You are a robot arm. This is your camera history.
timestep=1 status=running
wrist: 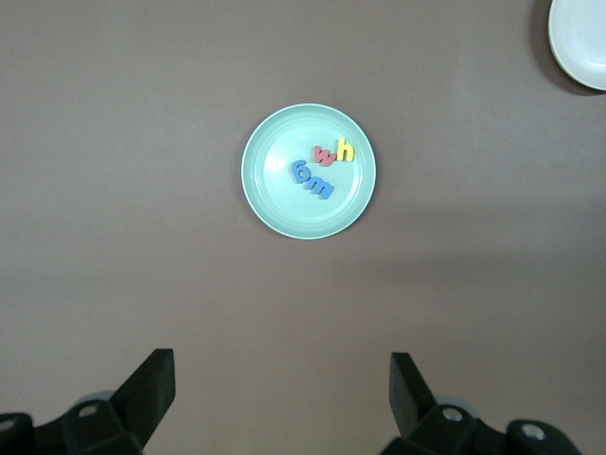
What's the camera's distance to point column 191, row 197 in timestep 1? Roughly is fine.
roughly 58cm
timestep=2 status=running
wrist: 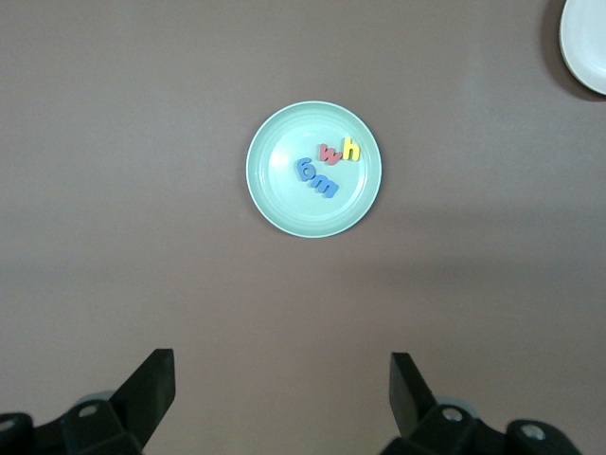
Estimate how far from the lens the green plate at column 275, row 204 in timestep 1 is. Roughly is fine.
roughly 57cm
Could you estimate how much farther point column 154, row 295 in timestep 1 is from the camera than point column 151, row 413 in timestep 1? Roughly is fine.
roughly 48cm
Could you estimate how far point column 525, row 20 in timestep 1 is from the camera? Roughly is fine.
roughly 54cm
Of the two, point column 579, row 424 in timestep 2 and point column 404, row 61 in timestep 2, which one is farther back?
point column 579, row 424 in timestep 2
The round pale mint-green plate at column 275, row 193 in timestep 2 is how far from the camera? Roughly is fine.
roughly 57cm
